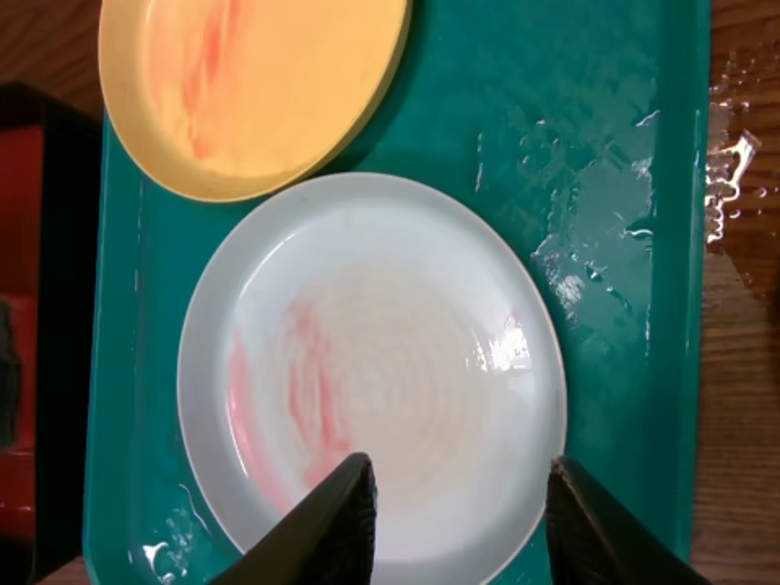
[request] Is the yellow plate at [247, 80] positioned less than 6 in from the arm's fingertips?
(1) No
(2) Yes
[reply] (1) No
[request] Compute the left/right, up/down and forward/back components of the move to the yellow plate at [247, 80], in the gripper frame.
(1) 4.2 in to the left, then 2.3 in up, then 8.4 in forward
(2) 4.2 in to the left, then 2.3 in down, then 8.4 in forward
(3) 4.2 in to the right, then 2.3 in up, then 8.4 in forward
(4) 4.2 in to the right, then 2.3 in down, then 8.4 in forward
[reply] (1) 4.2 in to the left, then 2.3 in up, then 8.4 in forward
